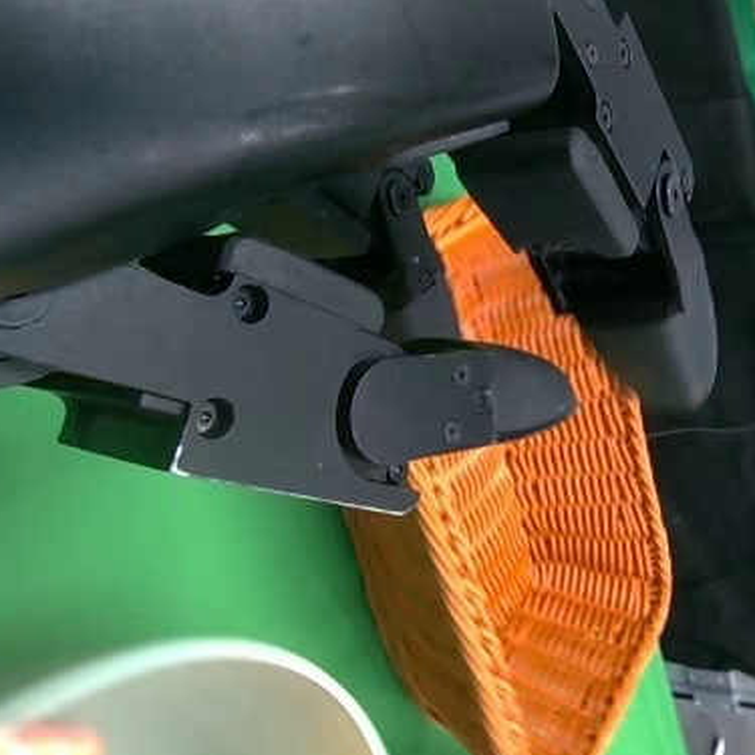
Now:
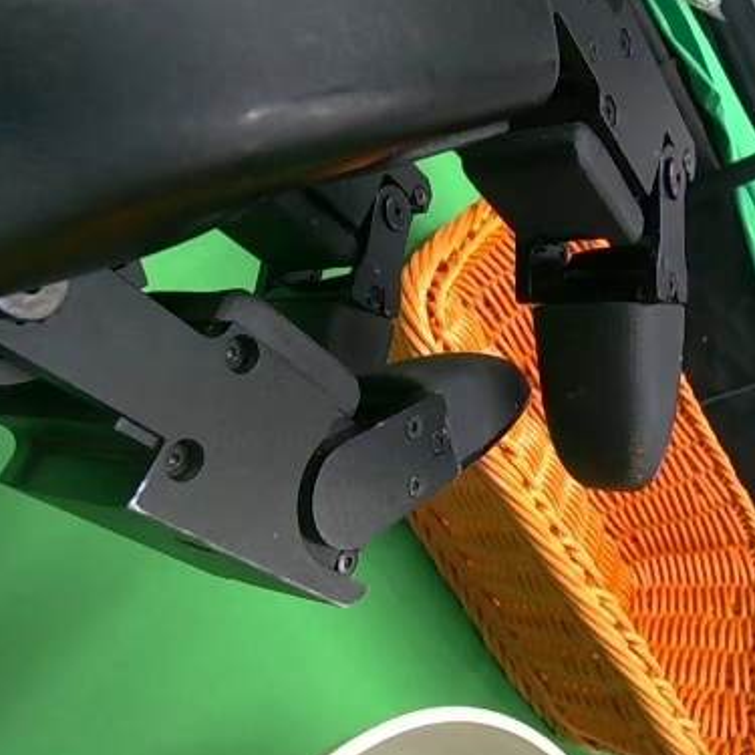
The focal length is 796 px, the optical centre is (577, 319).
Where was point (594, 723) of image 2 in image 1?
[442, 701]
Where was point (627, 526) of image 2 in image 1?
[544, 528]
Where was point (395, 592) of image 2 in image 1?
[294, 524]
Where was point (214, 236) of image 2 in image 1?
hidden
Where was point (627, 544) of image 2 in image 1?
[539, 544]
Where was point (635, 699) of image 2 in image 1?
[473, 691]
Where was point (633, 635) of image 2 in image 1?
[489, 633]
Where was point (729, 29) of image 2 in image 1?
out of view
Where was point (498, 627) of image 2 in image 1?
[380, 584]
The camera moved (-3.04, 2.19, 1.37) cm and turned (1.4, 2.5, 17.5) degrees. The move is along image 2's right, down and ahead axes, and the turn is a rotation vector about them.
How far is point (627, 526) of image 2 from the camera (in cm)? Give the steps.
Same point in image 1: (544, 528)
Lens distortion: small
Without the rotation = (544, 528) rotated by (-1.4, -2.5, -17.5) degrees = (577, 554)
Shift in x = 577 - 627 = -50 px
Pixels from centre = 577 - 577 = 0 px
Depth = (focal length * move right - pixels from centre * move ahead) / shift = (796 * (-3.04) - 0 * 1.37) / (-50) = (-2419.84 - 0) / (-50) = -2419.84 / (-50) = 48.4 cm
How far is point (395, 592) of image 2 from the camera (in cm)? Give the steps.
Same point in image 1: (294, 524)
Lens distortion: small
Without the rotation = (294, 524) rotated by (-1.4, -2.5, -17.5) degrees = (332, 631)
Shift in x = 332 - 395 = -63 px
Pixels from centre = 332 - 577 = -245 px
Depth = (focal length * move right - pixels from centre * move ahead) / shift = (796 * (-3.04) - (-245) * 1.37) / (-63) = (-2419.84 - (-335.65)) / (-63) = -2084.19 / (-63) = 33.1 cm
